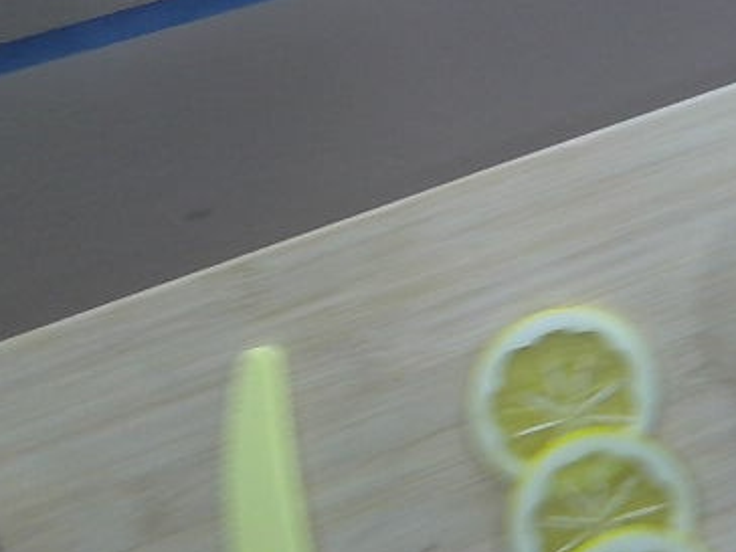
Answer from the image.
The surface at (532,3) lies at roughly 0.315 m from the camera.
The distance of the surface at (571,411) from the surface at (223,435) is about 0.111 m.
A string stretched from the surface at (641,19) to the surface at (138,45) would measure 0.171 m.
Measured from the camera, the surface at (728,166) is 0.298 m away.
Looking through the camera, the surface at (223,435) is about 0.306 m away.
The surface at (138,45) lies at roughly 0.319 m from the camera.
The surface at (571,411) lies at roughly 0.301 m from the camera.
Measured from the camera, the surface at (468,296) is 0.304 m away.
